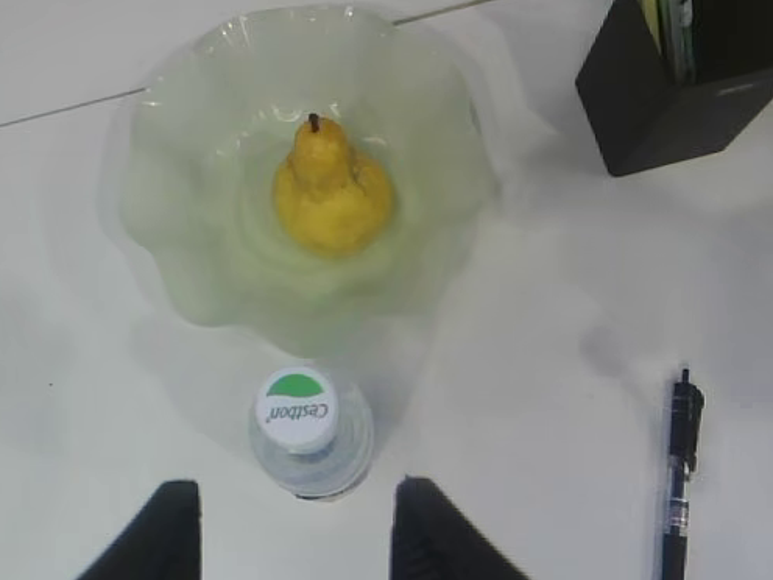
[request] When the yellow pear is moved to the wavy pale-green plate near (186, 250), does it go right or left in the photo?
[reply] left
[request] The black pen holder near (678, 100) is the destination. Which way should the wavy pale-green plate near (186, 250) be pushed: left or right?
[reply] right
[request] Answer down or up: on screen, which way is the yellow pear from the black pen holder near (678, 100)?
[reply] down
